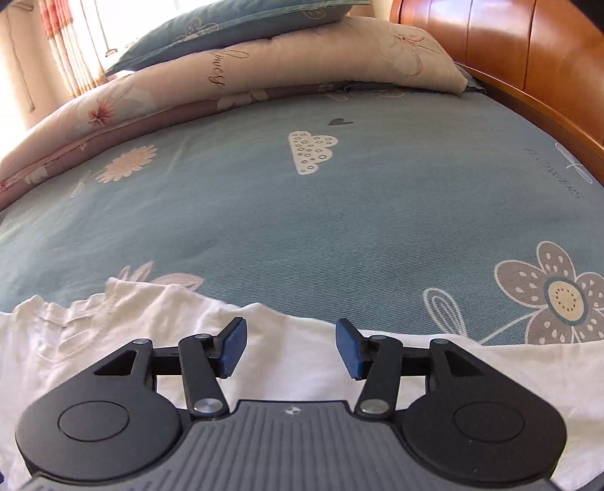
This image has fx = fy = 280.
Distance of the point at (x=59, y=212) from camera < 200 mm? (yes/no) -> No
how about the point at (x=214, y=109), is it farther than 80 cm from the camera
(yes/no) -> No
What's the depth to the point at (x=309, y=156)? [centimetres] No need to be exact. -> The depth is 36 cm.
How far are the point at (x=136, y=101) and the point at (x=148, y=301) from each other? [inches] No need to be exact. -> My estimate is 22 in.
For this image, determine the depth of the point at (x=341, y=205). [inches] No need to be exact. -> Roughly 11 in.
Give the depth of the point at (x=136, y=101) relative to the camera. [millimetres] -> It's 516 mm away.
